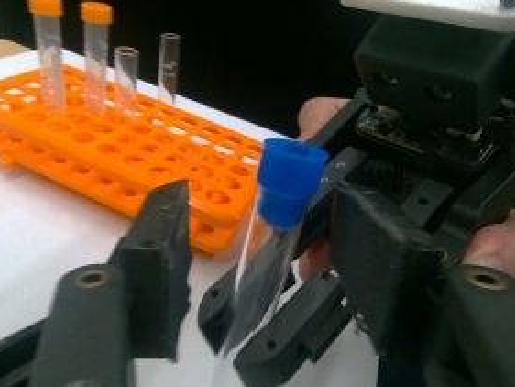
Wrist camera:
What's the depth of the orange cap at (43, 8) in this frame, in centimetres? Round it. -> About 28 cm
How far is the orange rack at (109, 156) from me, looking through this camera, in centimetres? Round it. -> About 29 cm
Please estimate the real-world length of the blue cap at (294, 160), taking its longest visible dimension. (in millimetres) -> About 22 mm
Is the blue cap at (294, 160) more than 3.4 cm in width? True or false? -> False
